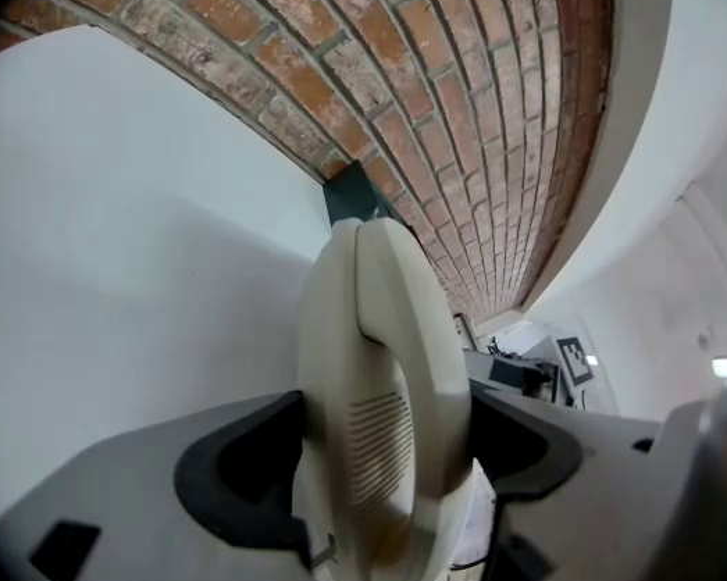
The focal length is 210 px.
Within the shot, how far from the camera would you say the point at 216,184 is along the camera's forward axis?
17.5 centimetres

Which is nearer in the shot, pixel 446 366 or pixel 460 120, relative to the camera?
pixel 446 366

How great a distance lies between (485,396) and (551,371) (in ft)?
0.478

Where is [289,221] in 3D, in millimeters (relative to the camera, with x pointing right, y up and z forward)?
(-92, 85, 250)

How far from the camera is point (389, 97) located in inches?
9.91

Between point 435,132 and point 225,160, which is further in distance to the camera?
point 435,132

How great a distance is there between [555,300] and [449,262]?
2683 millimetres

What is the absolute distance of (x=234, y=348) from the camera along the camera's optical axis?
0.458 ft

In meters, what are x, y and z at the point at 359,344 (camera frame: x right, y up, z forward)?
(-0.002, -0.023, 0.088)

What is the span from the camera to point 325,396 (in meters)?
0.083

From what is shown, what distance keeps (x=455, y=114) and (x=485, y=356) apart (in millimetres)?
396

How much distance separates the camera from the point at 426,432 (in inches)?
2.59

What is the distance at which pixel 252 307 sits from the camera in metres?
0.167

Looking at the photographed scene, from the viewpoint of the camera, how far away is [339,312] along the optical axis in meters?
0.090

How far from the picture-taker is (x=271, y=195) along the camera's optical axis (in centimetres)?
23.9

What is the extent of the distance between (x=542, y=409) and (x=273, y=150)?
0.394 m

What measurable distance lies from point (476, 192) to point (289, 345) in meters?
0.550

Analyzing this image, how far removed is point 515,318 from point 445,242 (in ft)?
8.727

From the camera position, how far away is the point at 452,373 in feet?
0.238

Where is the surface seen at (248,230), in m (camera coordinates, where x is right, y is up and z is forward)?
(-0.114, 0.059, 0.192)

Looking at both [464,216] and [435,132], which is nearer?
[435,132]

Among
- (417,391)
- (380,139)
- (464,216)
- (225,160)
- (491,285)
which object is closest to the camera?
(417,391)

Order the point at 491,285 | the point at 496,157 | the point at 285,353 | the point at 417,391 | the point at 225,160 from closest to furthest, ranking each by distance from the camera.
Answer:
the point at 417,391, the point at 285,353, the point at 225,160, the point at 496,157, the point at 491,285
